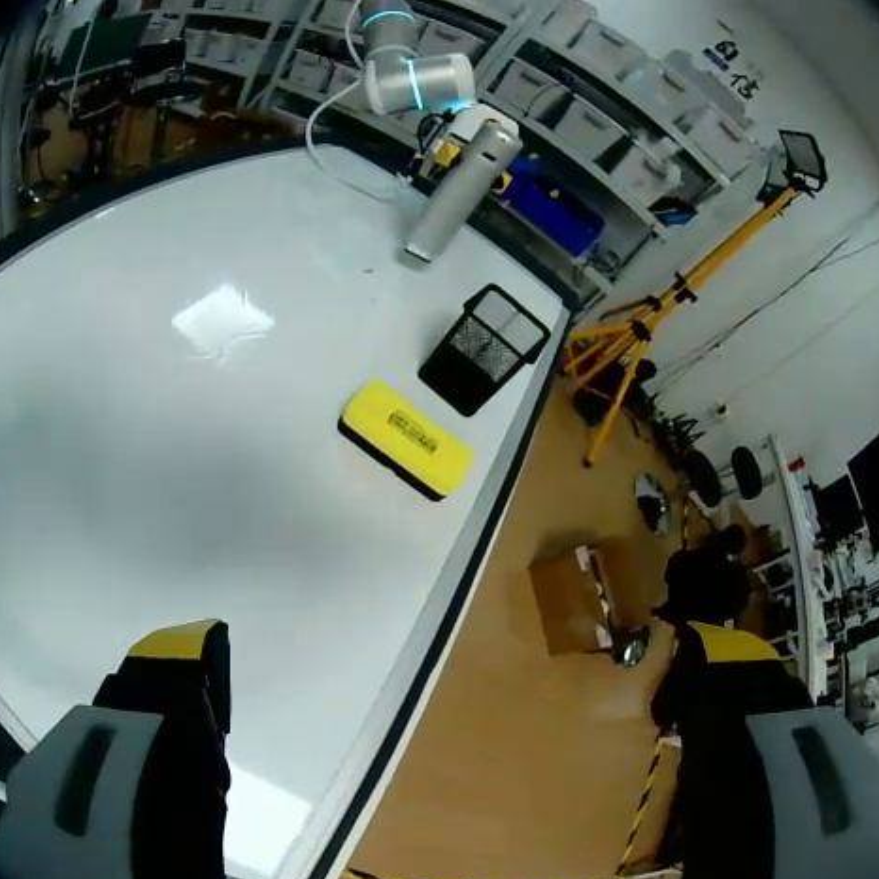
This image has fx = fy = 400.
distance the eraser at (406,438) and the probe at (449,183)
Answer:
Around 28.9 cm.
distance camera the probe at (449,183)
Answer:
Around 36.0 cm.
Tell me how long the eraser at (406,438) is, end to end.
Answer:
Around 11.2 cm.
